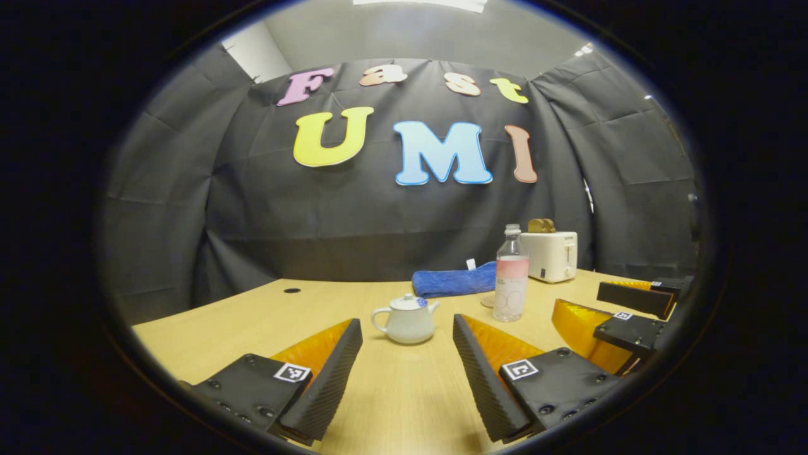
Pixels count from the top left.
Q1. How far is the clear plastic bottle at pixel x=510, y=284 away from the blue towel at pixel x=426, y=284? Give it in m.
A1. 0.26m

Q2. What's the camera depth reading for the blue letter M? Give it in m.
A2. 0.72m

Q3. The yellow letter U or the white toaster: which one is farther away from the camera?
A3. The yellow letter U

